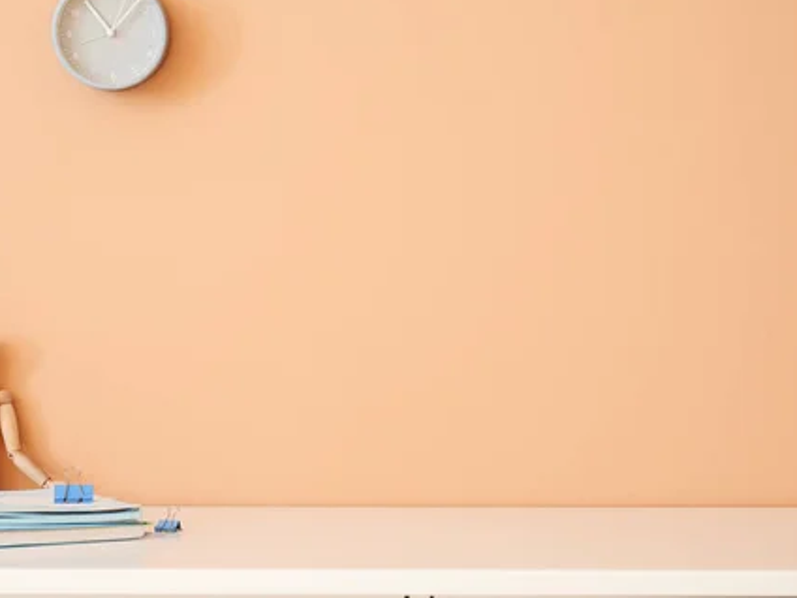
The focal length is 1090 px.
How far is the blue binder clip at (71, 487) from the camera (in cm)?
131.1
